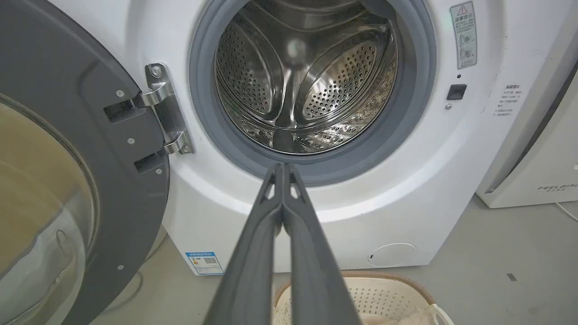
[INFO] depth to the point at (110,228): 28.0 cm
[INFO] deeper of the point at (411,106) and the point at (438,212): the point at (438,212)
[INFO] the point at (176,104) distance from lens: 31.3 cm
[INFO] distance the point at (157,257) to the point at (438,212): 74.5 cm
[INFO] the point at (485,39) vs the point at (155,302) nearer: the point at (485,39)
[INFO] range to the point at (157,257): 65.5 cm
